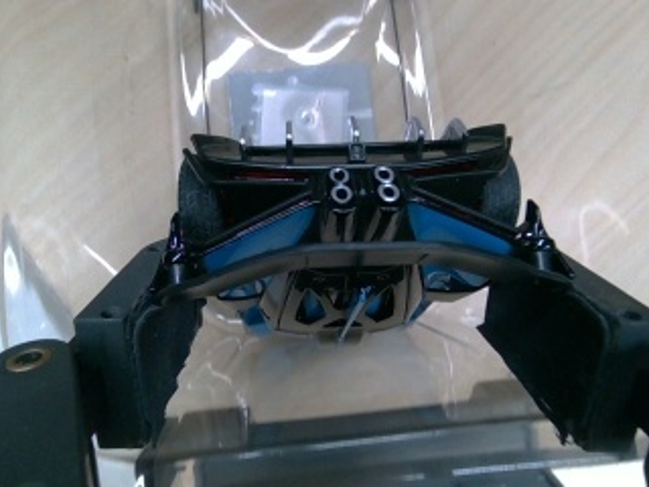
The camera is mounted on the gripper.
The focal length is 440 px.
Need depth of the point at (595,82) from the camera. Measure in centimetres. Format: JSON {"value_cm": 23.3}
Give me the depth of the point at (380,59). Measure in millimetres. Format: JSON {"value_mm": 226}
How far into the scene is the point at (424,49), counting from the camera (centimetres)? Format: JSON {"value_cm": 22.8}
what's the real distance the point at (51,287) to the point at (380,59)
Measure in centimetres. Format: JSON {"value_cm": 19.8}
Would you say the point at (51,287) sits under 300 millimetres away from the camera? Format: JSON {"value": true}
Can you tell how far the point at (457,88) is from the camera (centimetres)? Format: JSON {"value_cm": 22.8}
